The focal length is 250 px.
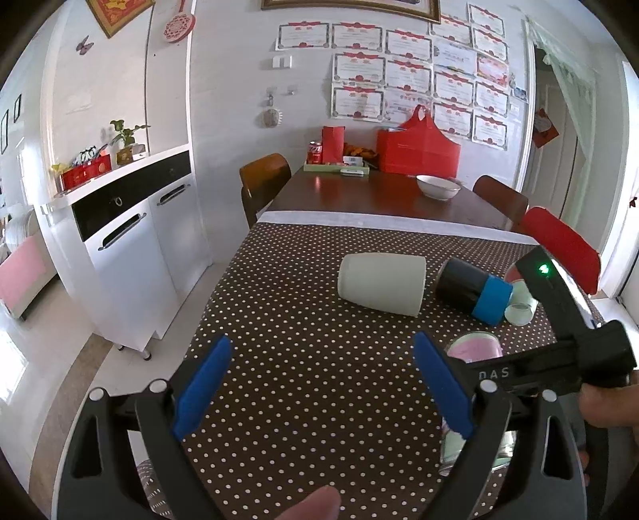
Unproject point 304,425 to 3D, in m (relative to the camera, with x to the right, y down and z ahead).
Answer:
(-0.016, 0.150, 0.201)

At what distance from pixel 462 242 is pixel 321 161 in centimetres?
85.2

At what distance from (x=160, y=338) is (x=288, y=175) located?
111.1 centimetres

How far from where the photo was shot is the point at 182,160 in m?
1.19

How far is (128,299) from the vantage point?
870mm

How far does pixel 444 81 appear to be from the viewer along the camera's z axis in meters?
0.96

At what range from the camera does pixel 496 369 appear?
12.7 cm

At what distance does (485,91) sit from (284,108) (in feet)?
3.99

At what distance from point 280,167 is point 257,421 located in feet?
3.43

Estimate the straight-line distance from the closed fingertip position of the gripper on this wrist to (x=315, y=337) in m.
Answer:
0.17

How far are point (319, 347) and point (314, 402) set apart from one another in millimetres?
72

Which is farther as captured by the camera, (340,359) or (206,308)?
(206,308)

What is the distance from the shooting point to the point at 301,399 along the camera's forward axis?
0.731 ft

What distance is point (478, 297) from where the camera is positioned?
0.29 m

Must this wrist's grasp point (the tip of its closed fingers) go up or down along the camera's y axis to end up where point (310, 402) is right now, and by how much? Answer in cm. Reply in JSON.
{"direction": "down", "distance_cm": 10.0}

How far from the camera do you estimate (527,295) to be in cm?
27.6

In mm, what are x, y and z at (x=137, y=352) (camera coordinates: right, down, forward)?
(-1022, 470, 1029)

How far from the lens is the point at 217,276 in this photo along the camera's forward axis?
163.9 cm

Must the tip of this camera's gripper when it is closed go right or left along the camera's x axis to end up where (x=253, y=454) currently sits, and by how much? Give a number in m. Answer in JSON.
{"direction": "left", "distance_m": 0.061}

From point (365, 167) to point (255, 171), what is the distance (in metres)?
0.50

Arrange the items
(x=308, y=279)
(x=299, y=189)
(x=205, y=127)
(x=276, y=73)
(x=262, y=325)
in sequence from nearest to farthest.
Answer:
(x=262, y=325) < (x=308, y=279) < (x=299, y=189) < (x=276, y=73) < (x=205, y=127)

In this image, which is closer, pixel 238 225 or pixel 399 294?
pixel 399 294

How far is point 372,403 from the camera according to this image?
0.720 feet

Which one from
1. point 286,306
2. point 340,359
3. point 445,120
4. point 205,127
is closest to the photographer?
point 340,359

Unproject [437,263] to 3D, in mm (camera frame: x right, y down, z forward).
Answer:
(224, -9, 438)

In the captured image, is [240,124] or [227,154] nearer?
[240,124]

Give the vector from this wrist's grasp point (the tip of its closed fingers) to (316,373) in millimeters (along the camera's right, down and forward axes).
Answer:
(-5, 80, 119)
